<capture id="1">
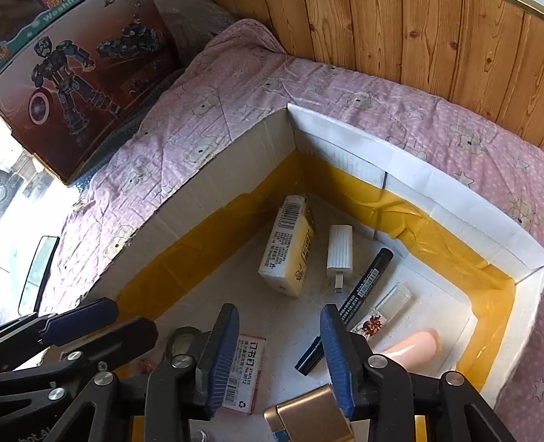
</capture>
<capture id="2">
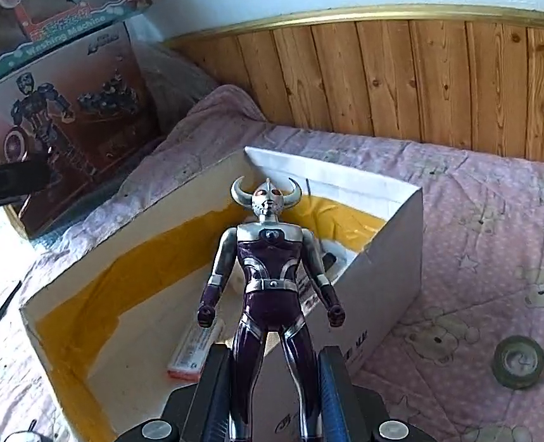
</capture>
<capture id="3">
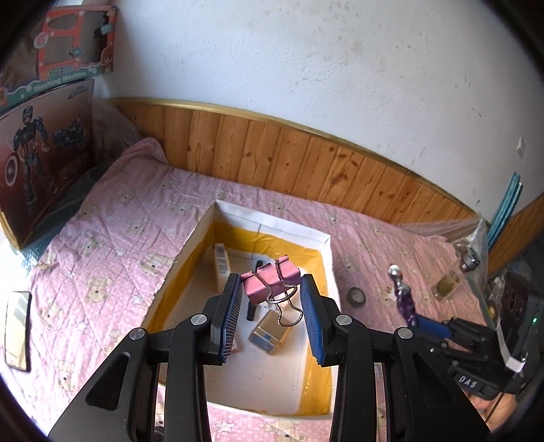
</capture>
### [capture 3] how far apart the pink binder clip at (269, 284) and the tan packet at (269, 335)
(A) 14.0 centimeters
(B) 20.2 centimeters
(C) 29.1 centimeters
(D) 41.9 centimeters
B

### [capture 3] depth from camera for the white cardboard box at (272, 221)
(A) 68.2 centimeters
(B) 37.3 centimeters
B

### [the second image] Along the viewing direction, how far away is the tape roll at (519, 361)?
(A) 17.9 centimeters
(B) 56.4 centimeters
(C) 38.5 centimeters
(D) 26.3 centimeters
D

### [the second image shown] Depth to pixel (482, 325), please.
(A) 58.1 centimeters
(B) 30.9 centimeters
B

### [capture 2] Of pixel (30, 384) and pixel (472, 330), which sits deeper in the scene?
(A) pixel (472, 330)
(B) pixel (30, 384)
B

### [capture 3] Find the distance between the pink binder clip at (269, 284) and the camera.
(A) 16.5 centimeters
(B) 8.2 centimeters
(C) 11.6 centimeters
C

